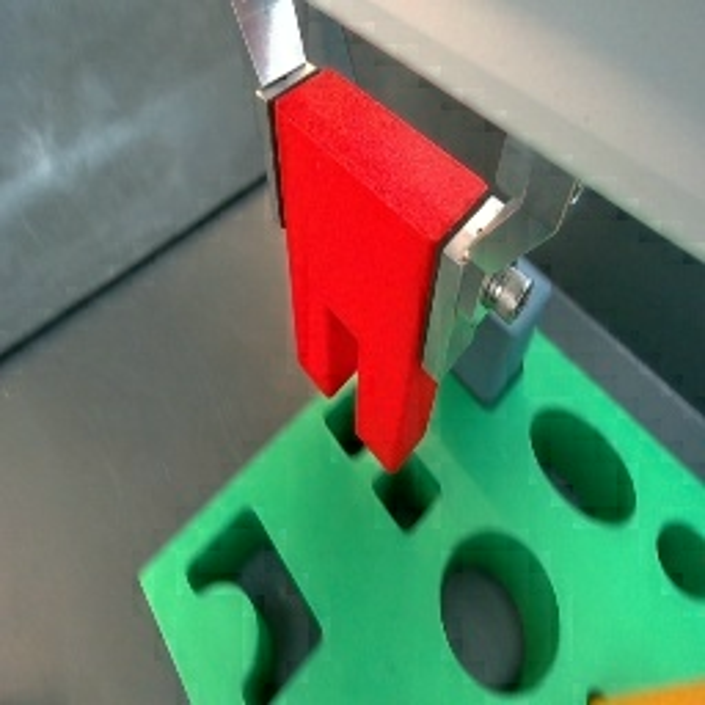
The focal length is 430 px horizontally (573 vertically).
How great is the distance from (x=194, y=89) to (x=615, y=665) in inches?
16.20

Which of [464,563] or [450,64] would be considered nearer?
[450,64]

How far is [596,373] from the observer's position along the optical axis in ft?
0.978

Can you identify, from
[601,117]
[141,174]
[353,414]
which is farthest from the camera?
[141,174]

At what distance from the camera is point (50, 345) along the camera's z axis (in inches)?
12.86

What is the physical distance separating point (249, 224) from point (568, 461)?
0.282 metres

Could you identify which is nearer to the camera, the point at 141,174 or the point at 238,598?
the point at 238,598

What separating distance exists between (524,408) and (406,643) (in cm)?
11.2

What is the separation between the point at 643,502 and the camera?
20.9 cm

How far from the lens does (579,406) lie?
0.233m

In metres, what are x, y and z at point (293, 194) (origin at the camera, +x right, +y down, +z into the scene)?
(-0.017, -0.040, 0.145)

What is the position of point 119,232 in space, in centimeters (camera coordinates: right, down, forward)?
(-18.3, -7.3, 34.7)

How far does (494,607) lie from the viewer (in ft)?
0.766

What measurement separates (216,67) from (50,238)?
174 millimetres

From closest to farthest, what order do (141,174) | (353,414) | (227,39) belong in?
(353,414) → (141,174) → (227,39)

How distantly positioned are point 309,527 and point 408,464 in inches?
2.37

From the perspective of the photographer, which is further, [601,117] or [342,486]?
[342,486]

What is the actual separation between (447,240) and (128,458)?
255 millimetres

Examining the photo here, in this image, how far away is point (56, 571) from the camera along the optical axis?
25.4 cm

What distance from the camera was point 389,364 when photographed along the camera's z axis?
0.147m

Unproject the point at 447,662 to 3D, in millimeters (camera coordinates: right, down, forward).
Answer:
(44, 100, 183)

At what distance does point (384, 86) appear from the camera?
1.365ft

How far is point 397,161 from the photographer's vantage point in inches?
4.68
